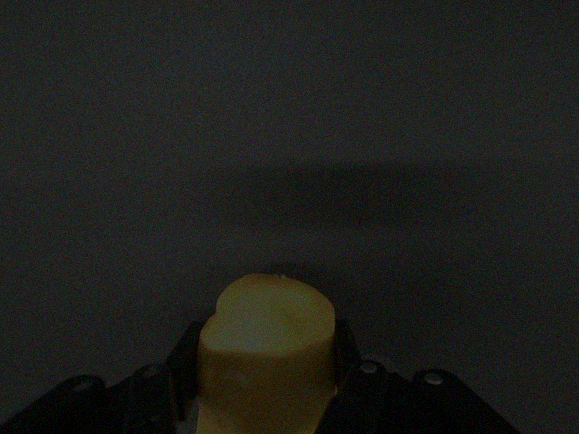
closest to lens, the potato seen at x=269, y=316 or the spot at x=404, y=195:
potato seen at x=269, y=316
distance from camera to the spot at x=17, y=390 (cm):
19
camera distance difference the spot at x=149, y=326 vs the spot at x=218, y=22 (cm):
3
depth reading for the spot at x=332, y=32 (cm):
15
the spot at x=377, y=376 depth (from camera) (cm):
11
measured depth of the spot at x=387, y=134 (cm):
16
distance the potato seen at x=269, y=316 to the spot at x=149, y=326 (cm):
8
